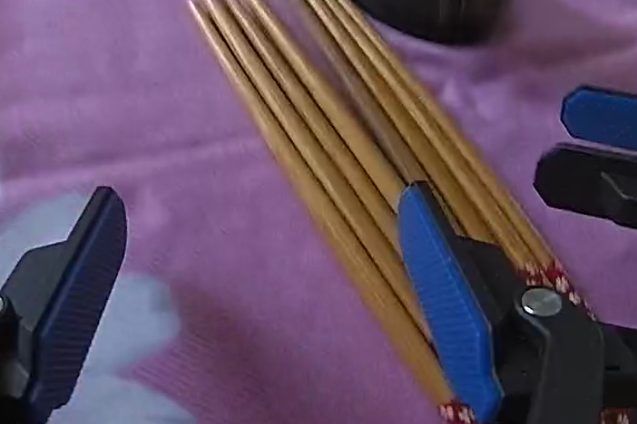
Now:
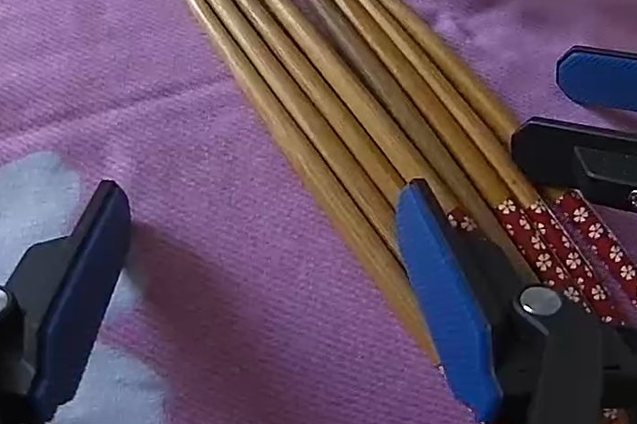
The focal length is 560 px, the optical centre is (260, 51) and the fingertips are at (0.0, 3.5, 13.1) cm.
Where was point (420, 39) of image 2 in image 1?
[428, 106]
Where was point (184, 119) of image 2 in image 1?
[213, 171]
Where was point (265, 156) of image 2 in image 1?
[289, 210]
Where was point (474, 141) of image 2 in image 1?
[476, 206]
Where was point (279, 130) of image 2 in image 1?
[302, 185]
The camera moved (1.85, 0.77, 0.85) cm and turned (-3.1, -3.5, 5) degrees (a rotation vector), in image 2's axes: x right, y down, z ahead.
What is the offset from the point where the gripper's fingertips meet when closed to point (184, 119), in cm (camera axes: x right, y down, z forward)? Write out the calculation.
Same point in image 1: (213, 171)
Lens distortion: small
With the camera's turn undone = (213, 171) rotated by (3.1, 3.5, -5) degrees = (257, 141)
Shift in x = 257 − 184 = 73 px
Pixels from centre = 257 − 260 = -3 px
Depth = (focal length × move right − pixels from centre × move ahead) / shift = (560 × 1.85 − (-3) × 0.85) / 73 = (1036 − (-2.55)) / 73 = 1038.55 / 73 = 14.2 cm
Right of the camera = (x − centre x) × depth / focal length = (184 − 260) × 14.2 / 560 = -1.9 cm
Down from the camera = (y − centre y) × depth / focal length = (119 − 51) × 14.2 / 560 = 1.7 cm
From the fingertips = (right, down, depth) − fingertips = (-1.9, 1.7, 14.2) − (0.0, 3.5, 13.1) = (-1.9, -1.8, 1.1) cm
Between the fingers? no
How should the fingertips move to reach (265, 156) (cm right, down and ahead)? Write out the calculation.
Same point in image 1: (289, 210)
Lens distortion: small
With the camera's turn undone = (289, 210) rotated by (3.1, 3.5, -5) degrees = (335, 174)
Shift in x = 335 − 265 = 70 px
Pixels from centre = 335 − 260 = 75 px
Depth = (focal length × move right − pixels from centre × move ahead) / shift = (560 × 1.85 − 75 × 0.85) / 70 = (1036 − 63.75) / 70 = 972.25 / 70 = 13.9 cm
Right of the camera = (x − centre x) × depth / focal length = (265 − 260) × 13.9 / 560 = 0.1 cm
Down from the camera = (y − centre y) × depth / focal length = (156 − 51) × 13.9 / 560 = 2.6 cm
From the fingertips = (right, down, depth) − fingertips = (0.1, 2.6, 13.9) − (0.0, 3.5, 13.1) = (0.1, -0.9, 0.8) cm
Between the fingers? maybe
